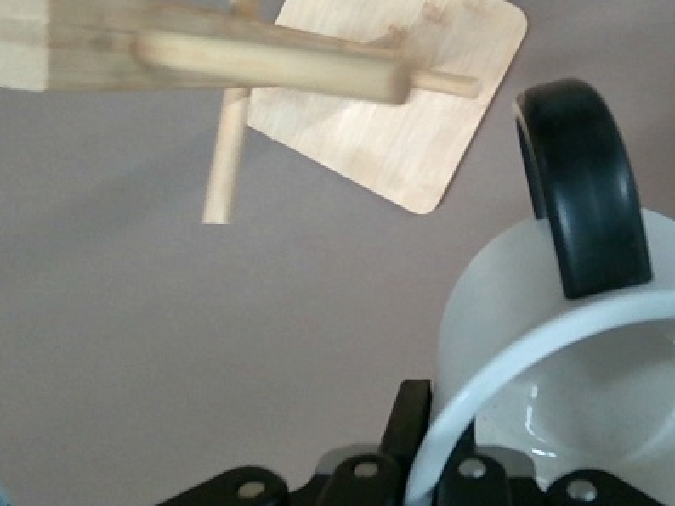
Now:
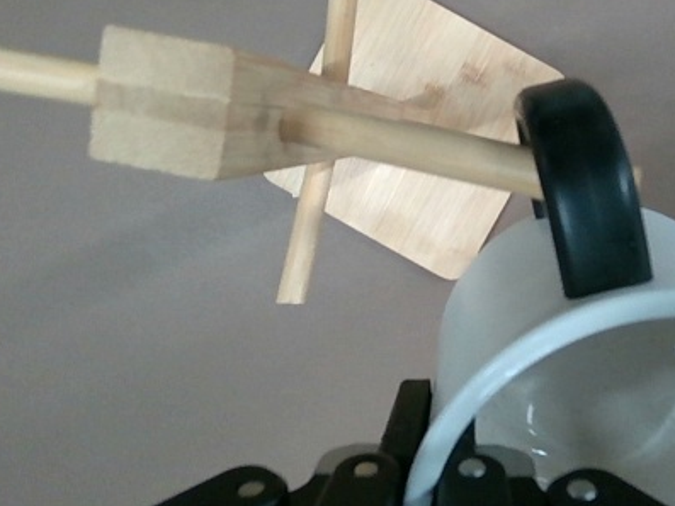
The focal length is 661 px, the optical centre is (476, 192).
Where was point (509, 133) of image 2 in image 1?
[471, 70]
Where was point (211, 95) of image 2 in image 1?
[32, 17]
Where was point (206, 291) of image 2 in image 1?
[197, 230]
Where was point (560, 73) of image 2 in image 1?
[521, 11]
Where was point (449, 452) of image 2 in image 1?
on the gripper
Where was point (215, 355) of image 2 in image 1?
[209, 290]
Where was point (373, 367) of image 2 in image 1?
[354, 299]
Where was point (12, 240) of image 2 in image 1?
[21, 187]
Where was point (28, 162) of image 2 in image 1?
[28, 114]
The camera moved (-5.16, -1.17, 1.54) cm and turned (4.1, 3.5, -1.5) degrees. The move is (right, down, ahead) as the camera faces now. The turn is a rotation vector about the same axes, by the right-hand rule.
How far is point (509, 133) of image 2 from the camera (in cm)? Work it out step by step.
Same point in image 1: (471, 70)
Lens distortion: small
With the camera's turn undone = (471, 70) rotated by (-4.1, -3.5, 1.5) degrees = (433, 118)
Disparity in x = 433 - 509 = -76 px
Pixels from centre = 433 - 476 = -43 px
Depth = (focal length · move right - pixels from centre · move ahead) / disparity = (661 · (-5.16) - (-43) · 1.54) / (-76) = (-3410.76 - (-66.22)) / (-76) = -3344.54 / (-76) = 44.0 cm
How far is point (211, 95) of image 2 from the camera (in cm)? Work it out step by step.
Same point in image 1: (32, 17)
Lens distortion: small
With the camera's turn undone = (32, 17) rotated by (-4.1, -3.5, 1.5) degrees = (-16, 48)
Disparity in x = -16 - 211 = -227 px
Pixels from centre = -16 - 476 = -492 px
Depth = (focal length · move right - pixels from centre · move ahead) / disparity = (661 · (-5.16) - (-492) · 1.54) / (-227) = (-3410.76 - (-757.68)) / (-227) = -2653.08 / (-227) = 11.7 cm
